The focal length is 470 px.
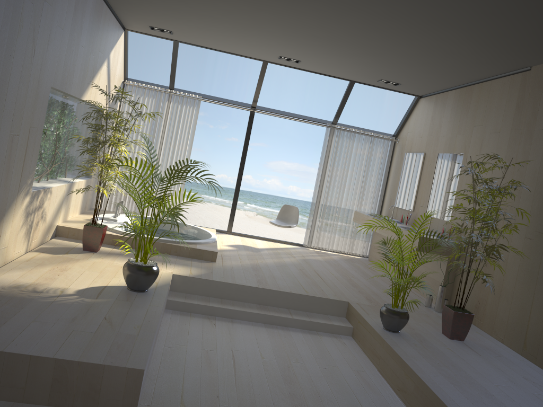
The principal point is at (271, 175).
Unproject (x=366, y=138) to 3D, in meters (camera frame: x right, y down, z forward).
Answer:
(1.58, -0.61, 7.83)

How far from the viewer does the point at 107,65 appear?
614 centimetres

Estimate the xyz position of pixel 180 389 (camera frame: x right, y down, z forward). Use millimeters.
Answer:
(-580, 1358, 2978)

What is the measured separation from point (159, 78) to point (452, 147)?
12.9m

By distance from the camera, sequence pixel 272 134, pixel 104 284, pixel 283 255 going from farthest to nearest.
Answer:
pixel 272 134 → pixel 283 255 → pixel 104 284

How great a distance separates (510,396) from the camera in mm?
3230

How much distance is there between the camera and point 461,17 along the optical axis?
3.90 m

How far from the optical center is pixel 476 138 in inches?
220

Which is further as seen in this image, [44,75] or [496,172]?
[496,172]

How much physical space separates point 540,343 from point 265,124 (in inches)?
574

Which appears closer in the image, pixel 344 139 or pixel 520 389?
pixel 520 389

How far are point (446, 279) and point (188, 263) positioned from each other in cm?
297

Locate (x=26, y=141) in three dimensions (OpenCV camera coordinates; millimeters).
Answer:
(-2042, -280, 3908)

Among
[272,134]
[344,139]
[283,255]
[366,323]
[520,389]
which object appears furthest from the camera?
[272,134]

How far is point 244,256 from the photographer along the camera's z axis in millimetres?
6140

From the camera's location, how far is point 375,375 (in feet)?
12.4

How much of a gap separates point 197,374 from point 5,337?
1230 millimetres

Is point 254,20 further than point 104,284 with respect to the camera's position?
Yes

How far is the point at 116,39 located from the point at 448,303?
5392 mm

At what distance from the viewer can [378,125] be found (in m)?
17.7

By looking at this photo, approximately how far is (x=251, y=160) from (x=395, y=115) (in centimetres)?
569

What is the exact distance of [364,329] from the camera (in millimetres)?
4347

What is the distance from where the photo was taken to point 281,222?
7.41m
